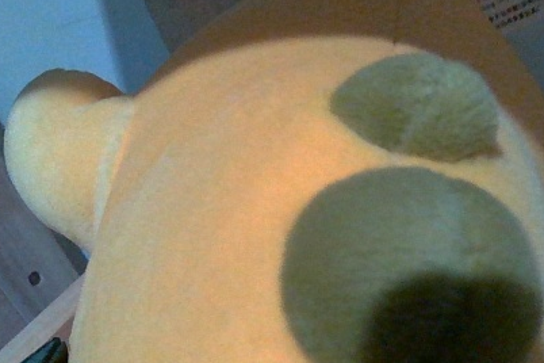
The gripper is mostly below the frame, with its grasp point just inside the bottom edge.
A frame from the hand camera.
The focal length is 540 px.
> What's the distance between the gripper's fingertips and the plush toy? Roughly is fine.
4 cm
